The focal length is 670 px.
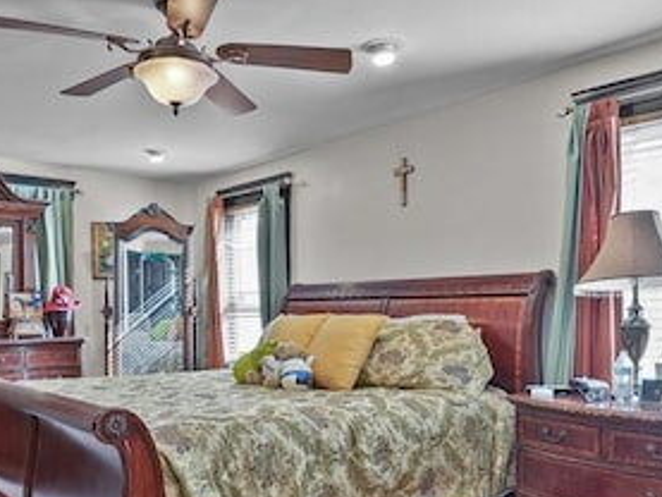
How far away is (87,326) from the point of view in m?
5.70

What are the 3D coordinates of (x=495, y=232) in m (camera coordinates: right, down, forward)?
(0.94, -0.07, 3.97)

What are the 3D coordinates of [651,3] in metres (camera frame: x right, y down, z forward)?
(1.32, -0.99, 3.02)

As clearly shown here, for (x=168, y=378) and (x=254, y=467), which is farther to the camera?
(x=168, y=378)

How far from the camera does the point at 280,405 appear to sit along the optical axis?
2.66 m

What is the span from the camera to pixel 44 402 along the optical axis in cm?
223

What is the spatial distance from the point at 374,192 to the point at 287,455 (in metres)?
2.71

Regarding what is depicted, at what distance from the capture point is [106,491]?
2077 mm

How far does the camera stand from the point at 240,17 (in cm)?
300

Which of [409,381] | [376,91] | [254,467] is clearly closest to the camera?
[254,467]

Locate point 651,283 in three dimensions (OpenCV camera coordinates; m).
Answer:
(1.30, 0.16, 2.83)

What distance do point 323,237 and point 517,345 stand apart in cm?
200

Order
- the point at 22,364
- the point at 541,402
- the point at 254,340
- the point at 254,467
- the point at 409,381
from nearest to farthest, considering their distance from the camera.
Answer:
the point at 254,467 → the point at 541,402 → the point at 409,381 → the point at 22,364 → the point at 254,340

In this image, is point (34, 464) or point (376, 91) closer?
point (34, 464)

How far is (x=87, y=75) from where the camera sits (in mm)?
3624

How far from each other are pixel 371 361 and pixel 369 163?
1793 millimetres

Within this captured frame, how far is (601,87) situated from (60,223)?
4184 millimetres

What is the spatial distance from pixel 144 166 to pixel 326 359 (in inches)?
123

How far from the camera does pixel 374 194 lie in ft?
15.7

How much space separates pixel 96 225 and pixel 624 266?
176 inches

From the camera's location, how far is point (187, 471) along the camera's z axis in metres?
2.08

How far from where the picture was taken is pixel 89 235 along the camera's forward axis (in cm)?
582

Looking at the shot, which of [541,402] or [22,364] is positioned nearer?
[541,402]
